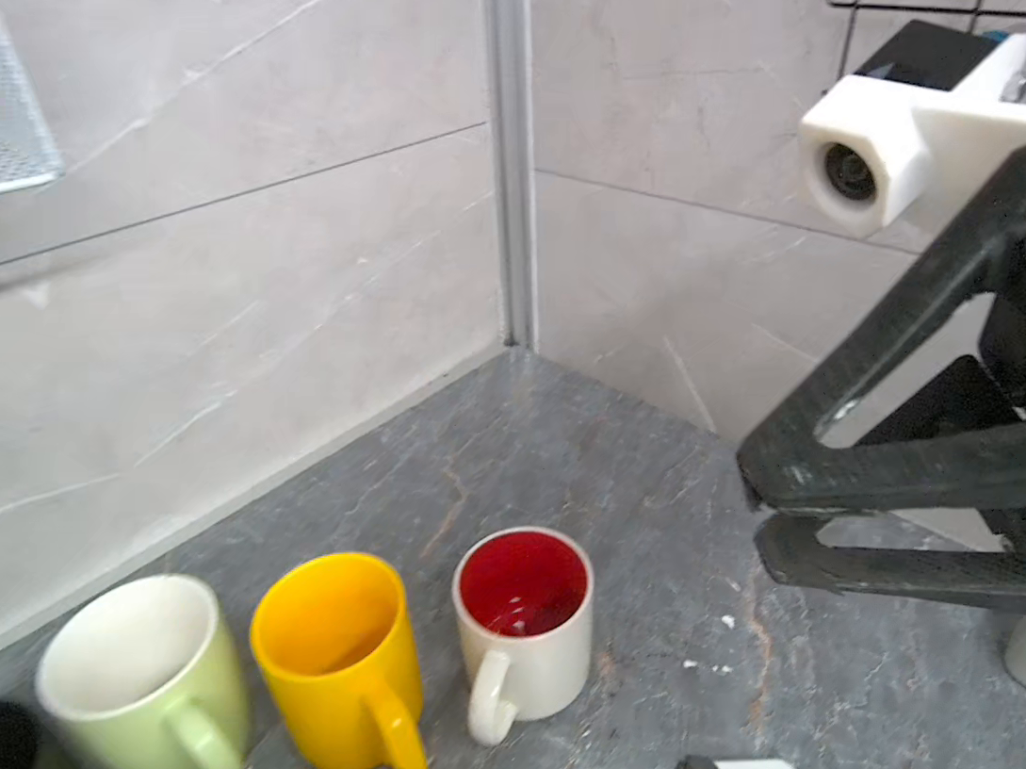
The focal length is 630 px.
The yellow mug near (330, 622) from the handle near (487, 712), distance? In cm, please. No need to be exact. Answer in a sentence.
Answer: The estimated distance from the handle near (487, 712) to the yellow mug near (330, 622) is 11 cm.
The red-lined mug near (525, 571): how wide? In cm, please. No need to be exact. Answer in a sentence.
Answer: In reality, the red-lined mug near (525, 571) is 7 cm wide.
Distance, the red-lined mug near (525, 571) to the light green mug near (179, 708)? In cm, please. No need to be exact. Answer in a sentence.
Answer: The segment joining the red-lined mug near (525, 571) and the light green mug near (179, 708) has a length of 21 cm.
